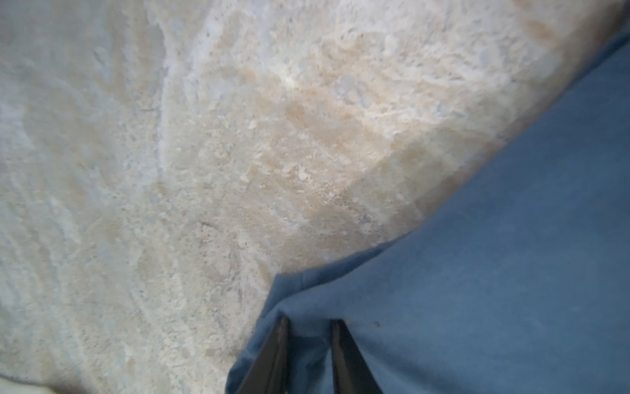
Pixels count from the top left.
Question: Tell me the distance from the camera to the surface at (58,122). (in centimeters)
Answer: Estimated at 9.2 cm.

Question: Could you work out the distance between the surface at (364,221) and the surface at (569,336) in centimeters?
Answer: roughly 8.9 cm

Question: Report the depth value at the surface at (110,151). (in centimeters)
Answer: I'd estimate 9.4 cm.

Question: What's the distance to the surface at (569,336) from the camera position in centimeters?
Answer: It's roughly 8.5 cm from the lens.

